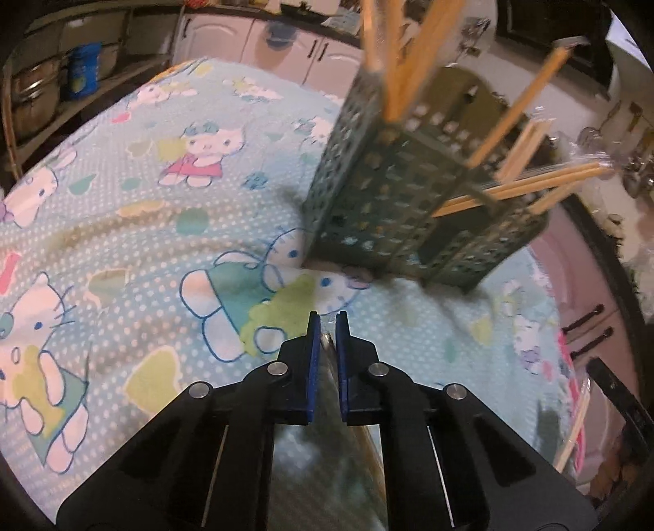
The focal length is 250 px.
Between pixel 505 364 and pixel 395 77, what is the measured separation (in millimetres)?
253

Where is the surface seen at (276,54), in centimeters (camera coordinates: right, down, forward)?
(-28.1, -115.8, 104.3)

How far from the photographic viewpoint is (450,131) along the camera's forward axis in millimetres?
164

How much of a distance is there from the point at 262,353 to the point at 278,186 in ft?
0.45

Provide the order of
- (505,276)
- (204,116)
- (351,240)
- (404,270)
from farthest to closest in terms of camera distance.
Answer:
(505,276)
(204,116)
(404,270)
(351,240)

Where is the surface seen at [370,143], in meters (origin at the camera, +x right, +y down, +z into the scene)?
(0.020, -0.054, 0.105)

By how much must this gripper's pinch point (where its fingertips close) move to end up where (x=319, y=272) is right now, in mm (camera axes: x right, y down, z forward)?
(-5, -27, 34)

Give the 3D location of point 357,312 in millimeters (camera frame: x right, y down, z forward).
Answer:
(20, 33, 159)

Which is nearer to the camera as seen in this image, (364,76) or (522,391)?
(364,76)

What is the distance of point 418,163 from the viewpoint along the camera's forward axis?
115mm

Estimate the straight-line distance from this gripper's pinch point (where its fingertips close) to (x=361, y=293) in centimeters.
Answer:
4.8

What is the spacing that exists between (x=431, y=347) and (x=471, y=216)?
0.317 ft

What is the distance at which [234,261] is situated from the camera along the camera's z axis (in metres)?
0.14

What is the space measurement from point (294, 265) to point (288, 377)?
0.09 metres

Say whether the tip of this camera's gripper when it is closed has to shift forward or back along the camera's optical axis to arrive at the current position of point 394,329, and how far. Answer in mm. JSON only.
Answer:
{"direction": "forward", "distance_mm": 32}

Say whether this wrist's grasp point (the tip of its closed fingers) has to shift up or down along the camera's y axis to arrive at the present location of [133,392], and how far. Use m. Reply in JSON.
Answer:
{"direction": "down", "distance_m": 0.027}

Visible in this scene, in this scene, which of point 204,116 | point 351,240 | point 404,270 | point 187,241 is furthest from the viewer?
point 204,116

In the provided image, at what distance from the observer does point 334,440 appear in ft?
0.34

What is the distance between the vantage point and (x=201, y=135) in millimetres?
210

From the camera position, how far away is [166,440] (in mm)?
44

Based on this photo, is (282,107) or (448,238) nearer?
(448,238)

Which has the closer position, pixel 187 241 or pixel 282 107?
pixel 187 241

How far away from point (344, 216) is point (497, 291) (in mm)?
218

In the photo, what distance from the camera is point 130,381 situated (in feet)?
0.27

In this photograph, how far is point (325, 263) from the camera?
0.17 metres

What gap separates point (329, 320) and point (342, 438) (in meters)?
0.07

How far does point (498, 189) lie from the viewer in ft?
0.44
